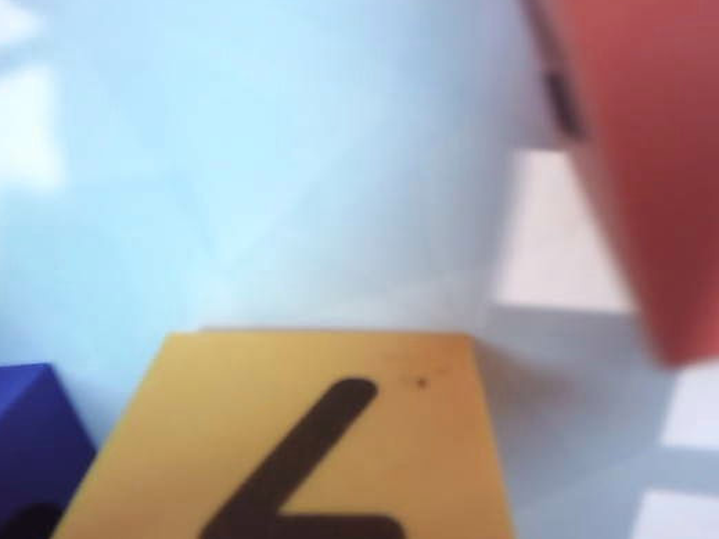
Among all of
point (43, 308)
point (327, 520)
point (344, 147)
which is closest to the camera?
point (327, 520)

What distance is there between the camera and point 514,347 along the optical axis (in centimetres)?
9.9

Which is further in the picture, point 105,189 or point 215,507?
point 105,189

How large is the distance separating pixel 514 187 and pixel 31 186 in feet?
0.242

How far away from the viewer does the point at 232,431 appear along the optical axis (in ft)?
0.268

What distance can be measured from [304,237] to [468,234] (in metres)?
0.025

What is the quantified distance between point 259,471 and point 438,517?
0.86 inches

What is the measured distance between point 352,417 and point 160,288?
1.68 inches

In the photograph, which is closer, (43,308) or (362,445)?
(362,445)

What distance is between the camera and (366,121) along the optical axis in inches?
3.41

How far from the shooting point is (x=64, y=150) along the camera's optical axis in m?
0.096

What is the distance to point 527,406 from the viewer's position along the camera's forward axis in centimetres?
10.4

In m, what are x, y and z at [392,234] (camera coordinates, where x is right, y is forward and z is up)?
(0.005, 0.094, 0.005)

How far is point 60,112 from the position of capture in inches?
3.67

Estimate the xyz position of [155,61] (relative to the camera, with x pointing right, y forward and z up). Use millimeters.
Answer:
(-28, 87, 28)

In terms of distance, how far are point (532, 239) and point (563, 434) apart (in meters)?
0.037

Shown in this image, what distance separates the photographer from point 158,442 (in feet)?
0.264

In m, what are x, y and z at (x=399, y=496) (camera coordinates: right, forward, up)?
(0.004, 0.069, -0.025)

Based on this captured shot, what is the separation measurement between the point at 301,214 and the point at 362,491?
0.138 feet

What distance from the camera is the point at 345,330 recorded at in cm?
10.3

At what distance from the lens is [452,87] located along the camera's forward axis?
8.3cm

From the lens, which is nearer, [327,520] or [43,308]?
[327,520]

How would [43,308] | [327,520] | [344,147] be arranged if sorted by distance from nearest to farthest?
[327,520] → [344,147] → [43,308]
